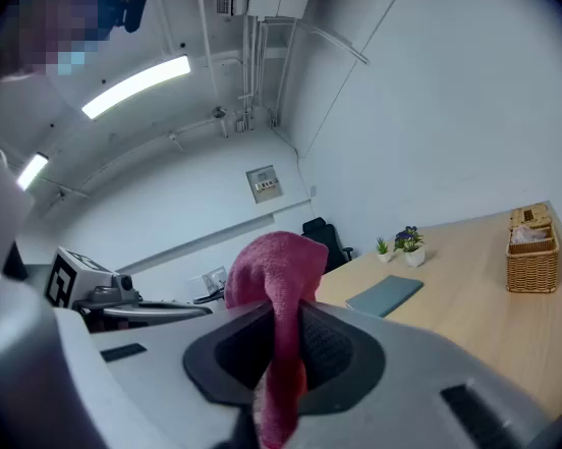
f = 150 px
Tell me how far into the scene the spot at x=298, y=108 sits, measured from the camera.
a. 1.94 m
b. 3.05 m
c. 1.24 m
a. 1.94 m
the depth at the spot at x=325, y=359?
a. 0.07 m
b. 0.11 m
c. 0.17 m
a. 0.07 m
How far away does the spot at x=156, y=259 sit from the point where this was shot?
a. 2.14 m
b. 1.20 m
a. 2.14 m
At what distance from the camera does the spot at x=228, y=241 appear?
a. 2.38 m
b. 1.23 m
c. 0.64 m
a. 2.38 m
